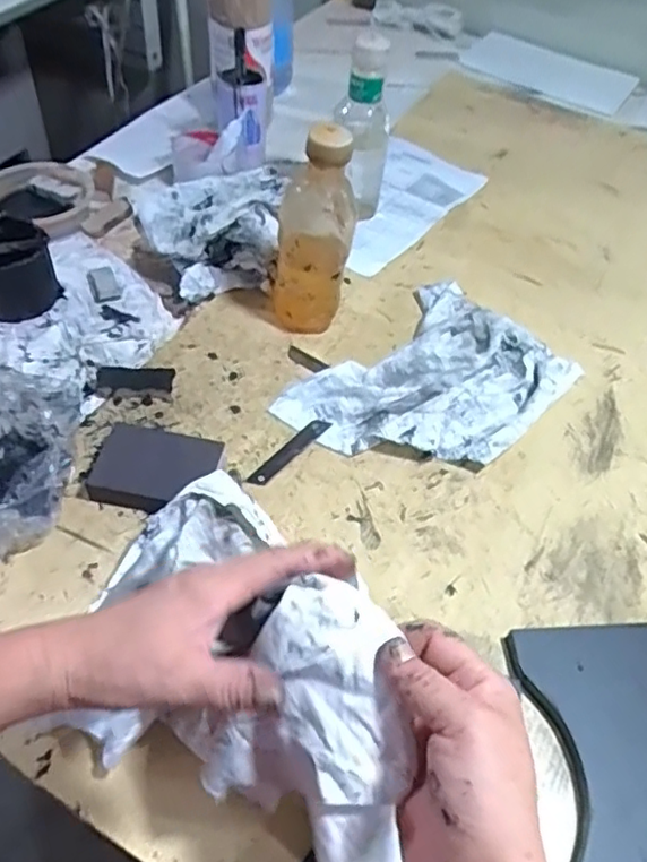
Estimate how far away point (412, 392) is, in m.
0.65
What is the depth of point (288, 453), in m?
0.62
